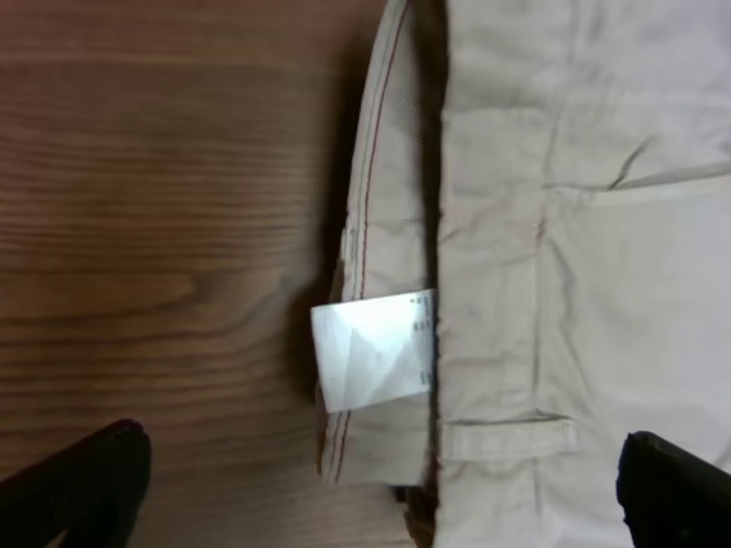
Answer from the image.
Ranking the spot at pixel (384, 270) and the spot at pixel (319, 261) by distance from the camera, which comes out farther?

My answer is the spot at pixel (319, 261).

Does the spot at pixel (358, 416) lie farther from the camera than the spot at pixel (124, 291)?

no

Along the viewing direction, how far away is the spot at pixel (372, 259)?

Depth: 0.178 m.

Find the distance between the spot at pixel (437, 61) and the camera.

Around 0.185 m.

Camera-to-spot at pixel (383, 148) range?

Somewhere near 0.183 m.

